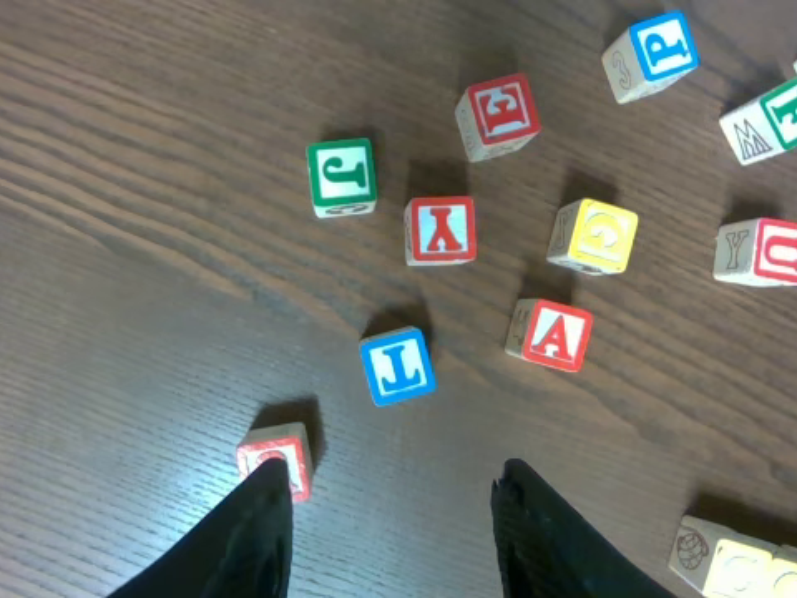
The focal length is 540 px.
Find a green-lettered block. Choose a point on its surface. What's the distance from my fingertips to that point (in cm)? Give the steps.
Where the fingertips would meet: pixel (383, 490), depth ≈ 9.5 cm
Green-lettered block: pixel (339, 158), depth ≈ 25.1 cm
Forward = object depth - fingertip depth = 25.1 - 9.5 = 15.6 cm
Right of the fingertips ≈ -2.2 cm
Down from the fingertips ≈ -9.9 cm
Straight-line distance = sqrt(forward^2 + right^2 + down^2) = sqrt(15.6^2 + (-2.2)^2 + (-9.9)^2) = 18.6 cm
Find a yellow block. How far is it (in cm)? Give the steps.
Position in the image: (605, 226)
Edge pixels: (594, 266), (612, 204)
Size in the image = sqrt((612 - 594)^2 + (266 - 204)^2) = 65 px
True size ≈ 3.1 cm
Distance from the camera = focal length * true size / size in the image = 540 * 3.1 / 65 = 25.8 cm
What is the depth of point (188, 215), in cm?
27.5
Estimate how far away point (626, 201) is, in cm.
29.3
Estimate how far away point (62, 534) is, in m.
0.269
